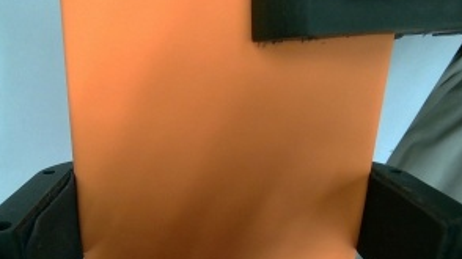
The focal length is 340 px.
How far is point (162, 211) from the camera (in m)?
0.081
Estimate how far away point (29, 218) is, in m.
0.067
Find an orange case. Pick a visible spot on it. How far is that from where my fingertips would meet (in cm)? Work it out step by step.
Where the fingertips would meet: at (227, 200), depth ≈ 11.2 cm
Orange case: at (225, 123), depth ≈ 7.6 cm
Forward = object depth - fingertip depth = 7.6 - 11.2 = -3.6 cm
Right of the fingertips ≈ -0.4 cm
Down from the fingertips ≈ -1.9 cm
Straight-line distance = √(forward² + right² + down²) = √((-3.6)² + (-0.4)² + (-1.9)²) = 4.1 cm
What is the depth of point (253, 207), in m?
0.081
